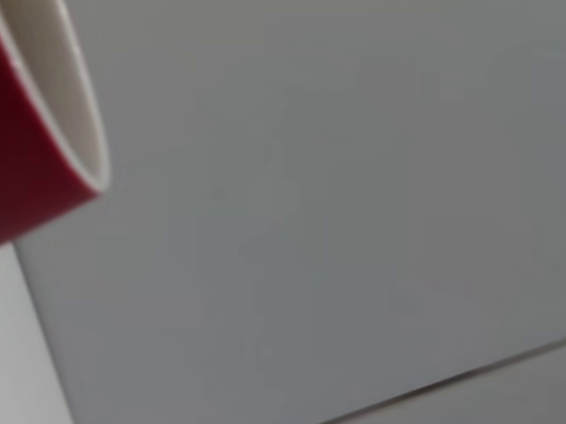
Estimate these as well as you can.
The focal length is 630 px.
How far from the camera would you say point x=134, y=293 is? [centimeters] 38.3 centimeters.
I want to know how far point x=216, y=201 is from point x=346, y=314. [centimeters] 10.4 centimeters.
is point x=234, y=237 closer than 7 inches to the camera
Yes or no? No.
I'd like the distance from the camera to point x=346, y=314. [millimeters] 385 millimeters.
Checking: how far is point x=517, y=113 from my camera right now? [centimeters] 39.1 centimeters.
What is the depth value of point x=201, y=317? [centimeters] 38.5 centimeters.
